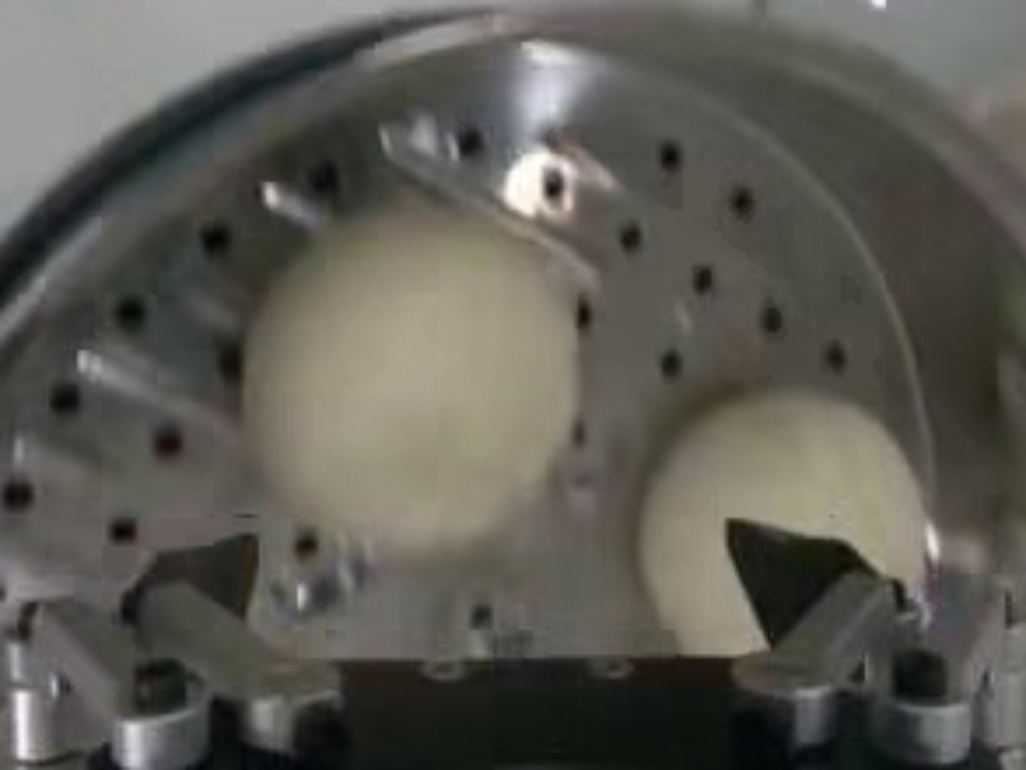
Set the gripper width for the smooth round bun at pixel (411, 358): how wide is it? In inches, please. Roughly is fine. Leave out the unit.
3

